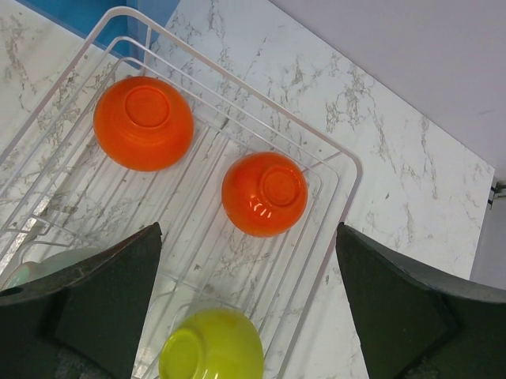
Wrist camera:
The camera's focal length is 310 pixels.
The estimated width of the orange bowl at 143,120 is 10.5 cm.
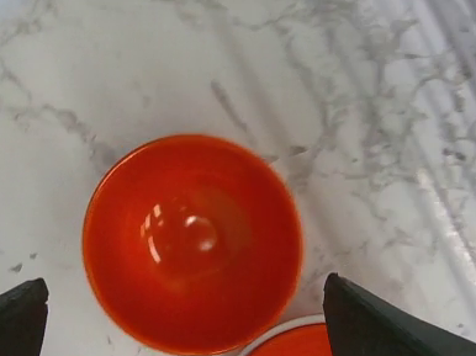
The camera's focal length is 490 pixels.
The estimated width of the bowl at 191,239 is 10.9 cm.
